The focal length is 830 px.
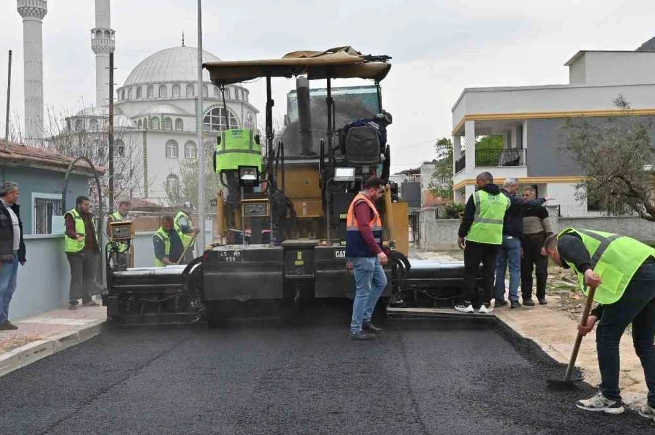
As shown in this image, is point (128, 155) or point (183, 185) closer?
point (128, 155)

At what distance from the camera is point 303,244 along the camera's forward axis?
902cm

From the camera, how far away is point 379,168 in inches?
392

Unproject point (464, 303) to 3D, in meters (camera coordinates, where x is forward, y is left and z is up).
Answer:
(9.78, -1.60, -1.00)

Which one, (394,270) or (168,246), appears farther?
(168,246)

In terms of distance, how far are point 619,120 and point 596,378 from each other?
17721 mm

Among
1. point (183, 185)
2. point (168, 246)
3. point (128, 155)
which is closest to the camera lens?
point (168, 246)

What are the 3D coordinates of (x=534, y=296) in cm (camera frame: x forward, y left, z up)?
(1218, -300, -115)

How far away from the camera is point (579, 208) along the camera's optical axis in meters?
31.5

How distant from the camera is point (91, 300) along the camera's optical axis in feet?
40.3

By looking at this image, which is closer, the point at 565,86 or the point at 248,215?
the point at 248,215

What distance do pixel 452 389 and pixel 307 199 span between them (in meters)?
4.33

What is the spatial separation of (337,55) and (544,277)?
157 inches

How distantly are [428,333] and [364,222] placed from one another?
1.56 meters

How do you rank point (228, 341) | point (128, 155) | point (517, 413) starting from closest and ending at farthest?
point (517, 413) < point (228, 341) < point (128, 155)

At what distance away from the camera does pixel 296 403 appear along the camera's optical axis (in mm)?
5840

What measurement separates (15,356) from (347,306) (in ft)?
13.6

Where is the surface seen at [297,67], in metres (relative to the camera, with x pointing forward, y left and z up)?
(9.41, 0.34, 1.72)

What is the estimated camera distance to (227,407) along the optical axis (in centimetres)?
574

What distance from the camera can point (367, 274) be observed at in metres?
8.58

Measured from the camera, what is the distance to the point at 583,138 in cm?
1894

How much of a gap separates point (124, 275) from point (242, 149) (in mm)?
2029

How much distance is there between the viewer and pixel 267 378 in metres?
6.70
